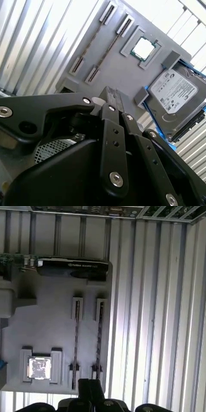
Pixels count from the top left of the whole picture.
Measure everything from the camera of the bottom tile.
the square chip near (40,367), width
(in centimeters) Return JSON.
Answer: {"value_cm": 4}
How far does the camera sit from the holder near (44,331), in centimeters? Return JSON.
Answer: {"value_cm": 36}
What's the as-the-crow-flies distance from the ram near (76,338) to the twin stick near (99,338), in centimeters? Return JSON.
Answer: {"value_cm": 4}
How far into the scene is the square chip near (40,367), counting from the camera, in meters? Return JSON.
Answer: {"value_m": 0.35}
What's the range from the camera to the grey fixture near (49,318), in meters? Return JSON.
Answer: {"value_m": 0.36}
